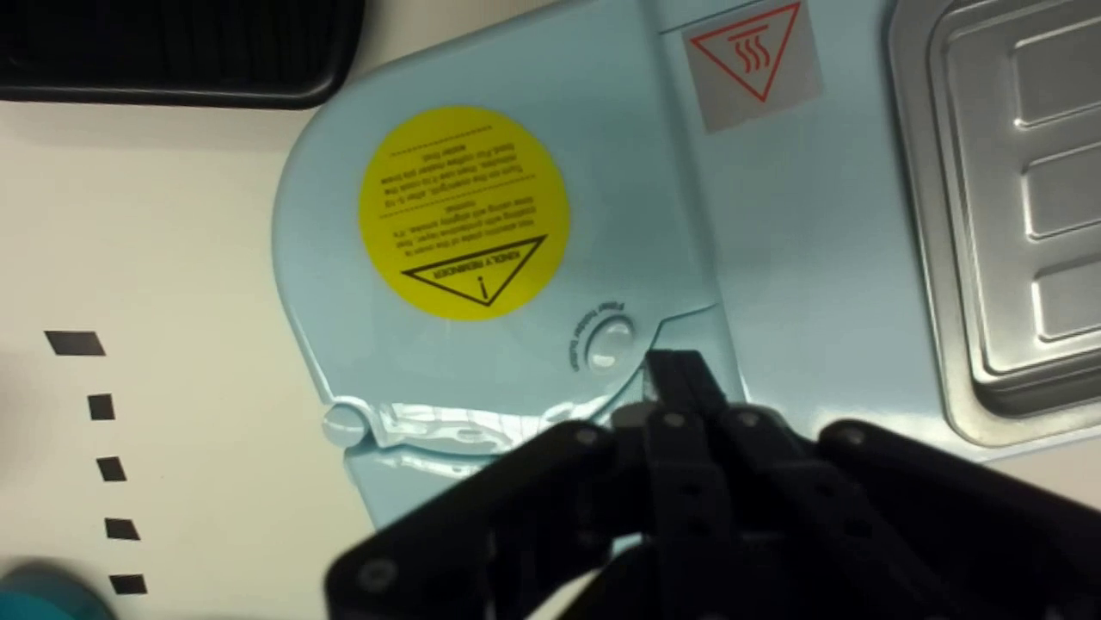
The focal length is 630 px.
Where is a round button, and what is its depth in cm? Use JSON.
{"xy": [613, 334], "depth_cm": 19.8}
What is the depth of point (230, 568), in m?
0.484
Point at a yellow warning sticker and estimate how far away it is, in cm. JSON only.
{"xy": [464, 205], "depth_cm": 18.9}
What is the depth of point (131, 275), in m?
0.423
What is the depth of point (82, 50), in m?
0.374
